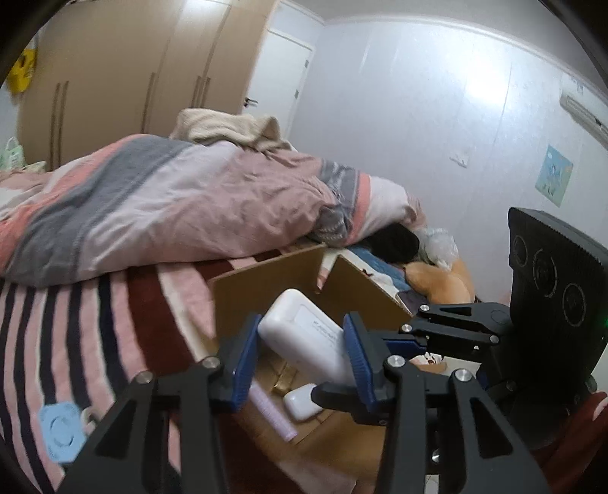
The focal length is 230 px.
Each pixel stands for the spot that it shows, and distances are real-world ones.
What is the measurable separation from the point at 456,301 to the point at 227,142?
853mm

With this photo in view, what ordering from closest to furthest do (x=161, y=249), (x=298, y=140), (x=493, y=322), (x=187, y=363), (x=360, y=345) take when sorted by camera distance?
(x=360, y=345), (x=493, y=322), (x=187, y=363), (x=161, y=249), (x=298, y=140)

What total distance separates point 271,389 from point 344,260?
193 millimetres

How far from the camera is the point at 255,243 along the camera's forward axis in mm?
499

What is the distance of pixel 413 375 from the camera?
0.066 meters

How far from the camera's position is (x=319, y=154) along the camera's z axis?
2.555 metres

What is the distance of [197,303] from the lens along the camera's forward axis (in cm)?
35.9

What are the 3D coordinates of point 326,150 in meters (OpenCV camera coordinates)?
(0.278, -1.230, 2.470)

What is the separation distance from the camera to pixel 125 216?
0.343m

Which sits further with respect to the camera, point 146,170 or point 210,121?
point 210,121

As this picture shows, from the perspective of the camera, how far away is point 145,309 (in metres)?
0.315

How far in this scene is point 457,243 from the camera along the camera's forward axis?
166.8 cm

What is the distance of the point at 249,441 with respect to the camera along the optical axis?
8.20 inches

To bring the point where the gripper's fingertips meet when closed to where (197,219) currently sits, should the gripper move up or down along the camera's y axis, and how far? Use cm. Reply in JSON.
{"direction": "up", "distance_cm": 10.8}

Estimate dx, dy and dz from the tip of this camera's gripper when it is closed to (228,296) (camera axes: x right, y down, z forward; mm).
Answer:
(-64, -1, 61)

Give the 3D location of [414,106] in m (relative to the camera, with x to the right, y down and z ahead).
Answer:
(1.023, -1.378, 1.620)

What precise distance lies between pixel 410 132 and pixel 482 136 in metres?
0.681

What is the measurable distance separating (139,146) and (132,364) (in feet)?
1.796

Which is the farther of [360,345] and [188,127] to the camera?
[188,127]

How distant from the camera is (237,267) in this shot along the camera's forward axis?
1.525ft

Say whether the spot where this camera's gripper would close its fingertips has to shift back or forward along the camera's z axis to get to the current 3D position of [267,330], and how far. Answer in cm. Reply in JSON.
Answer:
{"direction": "back", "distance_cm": 3.4}

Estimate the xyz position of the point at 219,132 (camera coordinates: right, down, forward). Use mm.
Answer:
(-292, -438, 696)

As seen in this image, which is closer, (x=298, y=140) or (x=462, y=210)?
(x=462, y=210)

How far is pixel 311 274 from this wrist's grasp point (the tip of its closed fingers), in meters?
0.148

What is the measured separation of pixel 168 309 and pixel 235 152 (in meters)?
0.572

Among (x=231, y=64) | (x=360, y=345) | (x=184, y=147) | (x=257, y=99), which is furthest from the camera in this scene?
(x=257, y=99)

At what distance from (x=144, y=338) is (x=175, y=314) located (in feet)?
0.227
